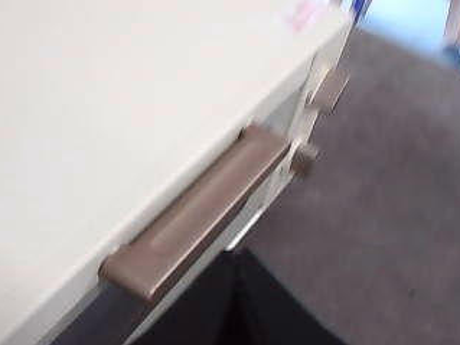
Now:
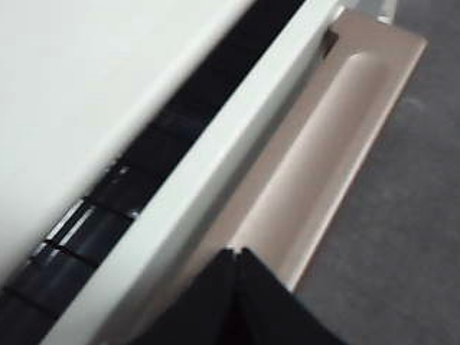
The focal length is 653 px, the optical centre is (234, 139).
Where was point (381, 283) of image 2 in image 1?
hidden
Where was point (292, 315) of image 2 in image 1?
on the gripper
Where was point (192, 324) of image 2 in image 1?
on the gripper
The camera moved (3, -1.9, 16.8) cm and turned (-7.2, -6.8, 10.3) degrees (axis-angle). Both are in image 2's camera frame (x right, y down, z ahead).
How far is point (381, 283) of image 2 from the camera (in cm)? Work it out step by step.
Match in image 1: hidden, so can't triangulate
Depth ≈ 34.3 cm
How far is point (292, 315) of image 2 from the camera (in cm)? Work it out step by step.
Match in image 1: it moves with the camera, so can't triangulate
Depth ≈ 10.0 cm
